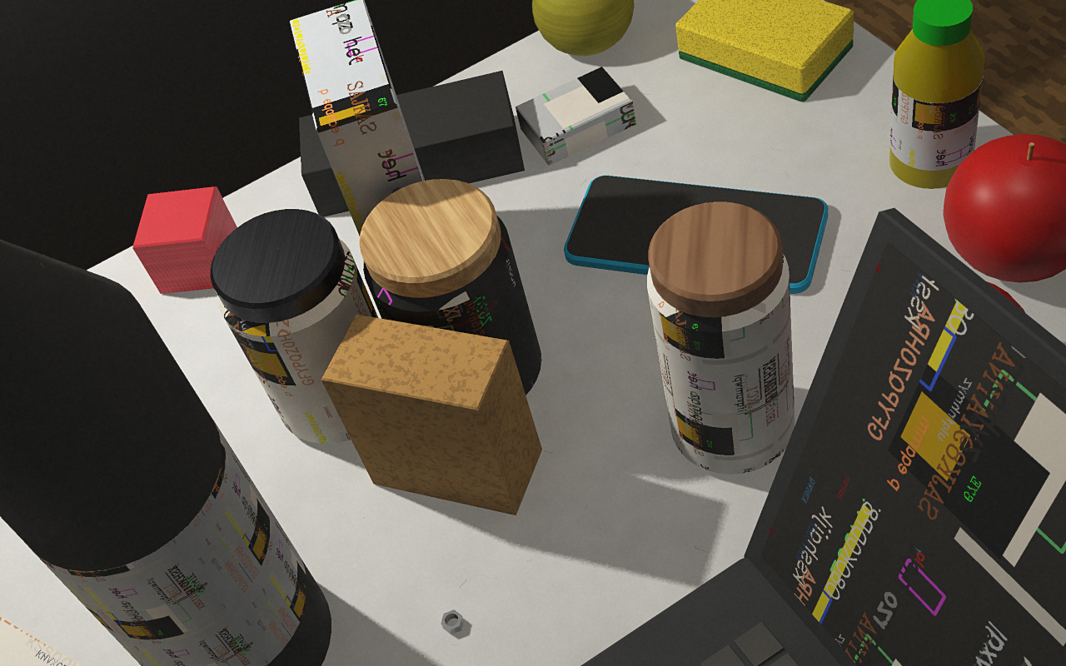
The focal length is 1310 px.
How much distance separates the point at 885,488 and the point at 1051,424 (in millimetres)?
92

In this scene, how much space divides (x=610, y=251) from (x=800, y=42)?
0.622 feet

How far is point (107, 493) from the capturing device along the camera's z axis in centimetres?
48.2

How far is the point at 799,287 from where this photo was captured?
732mm

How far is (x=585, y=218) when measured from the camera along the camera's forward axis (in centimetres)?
79.1

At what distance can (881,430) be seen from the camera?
529 millimetres

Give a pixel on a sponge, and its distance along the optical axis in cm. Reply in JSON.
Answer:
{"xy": [768, 42], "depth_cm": 82.9}

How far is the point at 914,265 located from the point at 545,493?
0.849ft

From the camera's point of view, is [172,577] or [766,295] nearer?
[172,577]

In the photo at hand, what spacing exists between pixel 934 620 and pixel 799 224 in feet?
0.955

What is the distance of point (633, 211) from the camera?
0.788m

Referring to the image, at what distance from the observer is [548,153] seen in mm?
829

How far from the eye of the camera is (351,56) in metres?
0.669

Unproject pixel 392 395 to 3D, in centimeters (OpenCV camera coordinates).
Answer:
(-6.6, 3.0, 62.2)

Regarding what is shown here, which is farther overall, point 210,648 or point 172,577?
point 210,648

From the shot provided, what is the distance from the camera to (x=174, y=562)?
1.725 ft

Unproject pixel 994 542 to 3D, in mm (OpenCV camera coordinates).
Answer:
(173, 78, 491)

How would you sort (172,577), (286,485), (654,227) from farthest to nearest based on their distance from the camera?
1. (654,227)
2. (286,485)
3. (172,577)

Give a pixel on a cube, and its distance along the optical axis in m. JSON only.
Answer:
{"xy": [182, 237], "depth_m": 0.788}
